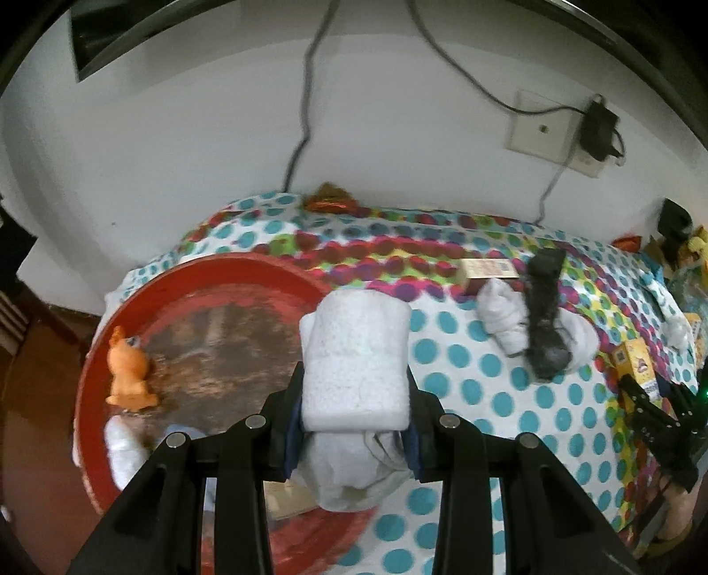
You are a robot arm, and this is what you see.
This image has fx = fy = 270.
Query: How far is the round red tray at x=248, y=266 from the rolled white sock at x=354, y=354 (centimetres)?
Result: 21.7 centimetres
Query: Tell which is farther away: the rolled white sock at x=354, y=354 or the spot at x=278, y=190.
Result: the spot at x=278, y=190
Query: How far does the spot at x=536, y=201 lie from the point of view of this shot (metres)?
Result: 0.318 metres
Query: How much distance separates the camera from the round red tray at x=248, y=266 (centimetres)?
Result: 27.0 centimetres
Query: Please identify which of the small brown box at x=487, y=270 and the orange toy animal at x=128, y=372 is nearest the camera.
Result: the orange toy animal
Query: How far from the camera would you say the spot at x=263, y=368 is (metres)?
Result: 0.235 metres
